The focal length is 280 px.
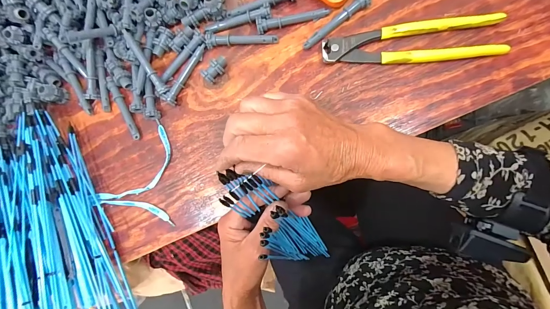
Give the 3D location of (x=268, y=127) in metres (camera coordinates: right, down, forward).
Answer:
(-0.006, -0.023, 0.246)

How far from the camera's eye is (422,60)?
334 millimetres

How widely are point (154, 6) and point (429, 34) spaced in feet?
1.170

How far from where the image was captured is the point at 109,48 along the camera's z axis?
1.343 feet

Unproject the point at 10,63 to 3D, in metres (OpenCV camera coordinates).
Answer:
(-0.388, -0.133, 0.418)

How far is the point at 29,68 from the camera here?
425 mm

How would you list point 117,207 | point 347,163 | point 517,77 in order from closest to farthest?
point 347,163 → point 517,77 → point 117,207

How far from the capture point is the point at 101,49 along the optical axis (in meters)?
0.415

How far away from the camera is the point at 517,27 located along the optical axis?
0.330 m

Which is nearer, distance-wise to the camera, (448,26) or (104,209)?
(448,26)

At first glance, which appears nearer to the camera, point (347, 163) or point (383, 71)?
point (347, 163)

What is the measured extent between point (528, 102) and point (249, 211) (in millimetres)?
1065

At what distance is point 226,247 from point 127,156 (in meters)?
0.203

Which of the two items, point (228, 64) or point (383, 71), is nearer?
point (383, 71)

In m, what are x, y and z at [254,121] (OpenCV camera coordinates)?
(-0.018, -0.029, 0.251)

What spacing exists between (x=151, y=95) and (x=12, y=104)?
0.237 metres

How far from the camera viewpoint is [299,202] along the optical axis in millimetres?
328

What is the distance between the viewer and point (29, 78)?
42.6 centimetres

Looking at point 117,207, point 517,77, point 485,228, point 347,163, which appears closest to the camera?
point 347,163

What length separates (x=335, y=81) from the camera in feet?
1.179

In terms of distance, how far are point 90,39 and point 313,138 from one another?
0.372m

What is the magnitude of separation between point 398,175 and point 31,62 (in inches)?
20.94

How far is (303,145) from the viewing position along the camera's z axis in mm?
235
